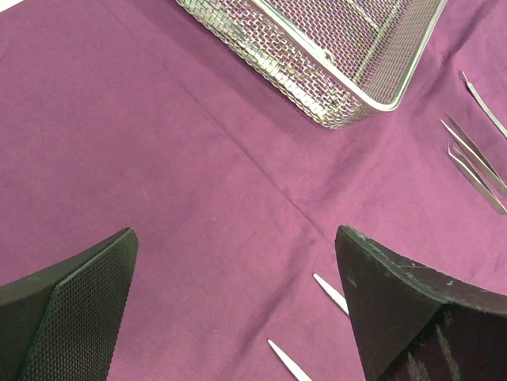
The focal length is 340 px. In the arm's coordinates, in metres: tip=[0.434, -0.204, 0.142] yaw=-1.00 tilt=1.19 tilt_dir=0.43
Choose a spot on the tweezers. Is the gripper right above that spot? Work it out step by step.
Tweezers: at (462, 139)
Where the gripper would land: (182, 260)
Gap right in the image ~ 0.338 m
Gap up in the image ~ 0.157 m
Image right, in the arm's axes = (cos(yaw), sin(yaw)) = (cos(-1.00), sin(-1.00)) = (0.540, -0.841)
Image up, in the arm's axes = (-sin(yaw), cos(yaw)) = (0.841, 0.540)
Move = gap right * image right + gap up * image up = 0.338 * (0.540, -0.841) + 0.157 * (0.841, 0.540) = (0.315, -0.199) m
Goal = tip + move = (0.434, -0.204) + (0.315, -0.199) = (0.749, -0.403) m
Length of the move = sqrt(0.315**2 + (-0.199)**2) = 0.373 m
Lined up (within 0.02 m)? 0.373 >= 0.02, so no
